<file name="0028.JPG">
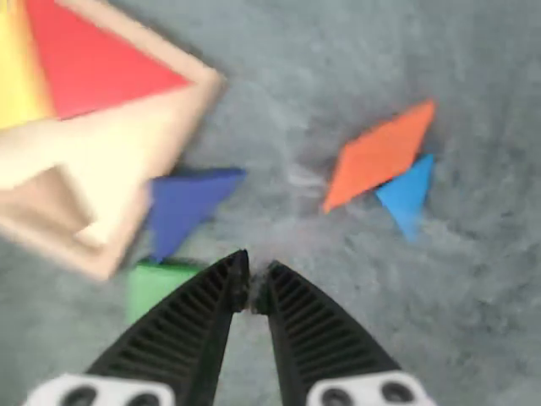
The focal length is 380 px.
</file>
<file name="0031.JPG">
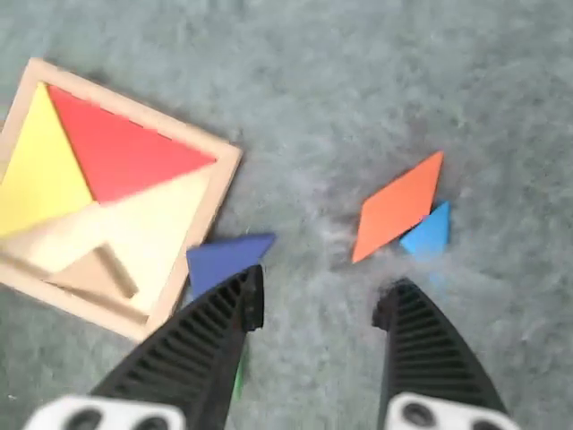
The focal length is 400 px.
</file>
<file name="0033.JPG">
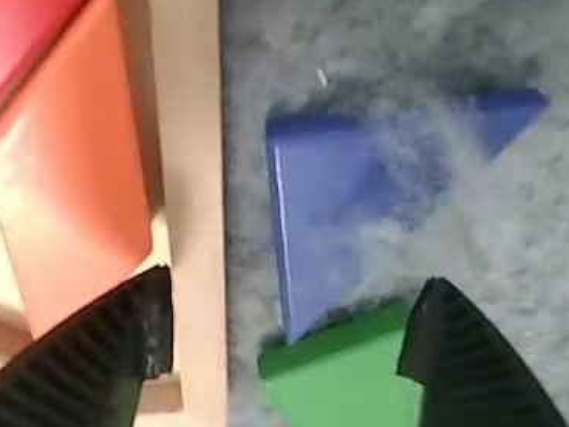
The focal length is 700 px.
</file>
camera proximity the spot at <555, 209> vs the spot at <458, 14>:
The spot at <458, 14>.
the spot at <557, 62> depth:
13.1 cm.
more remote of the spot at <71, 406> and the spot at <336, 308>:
The spot at <336, 308>.
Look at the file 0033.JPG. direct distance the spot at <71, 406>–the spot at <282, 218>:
5.4 cm.
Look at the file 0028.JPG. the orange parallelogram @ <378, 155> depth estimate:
19.9 cm.
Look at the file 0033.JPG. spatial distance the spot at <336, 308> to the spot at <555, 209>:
5.1 cm.
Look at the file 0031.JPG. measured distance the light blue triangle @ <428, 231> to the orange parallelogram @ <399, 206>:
2.2 cm.
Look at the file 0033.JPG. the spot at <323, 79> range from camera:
12.5 cm.
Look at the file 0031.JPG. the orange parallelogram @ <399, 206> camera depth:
21.9 cm.
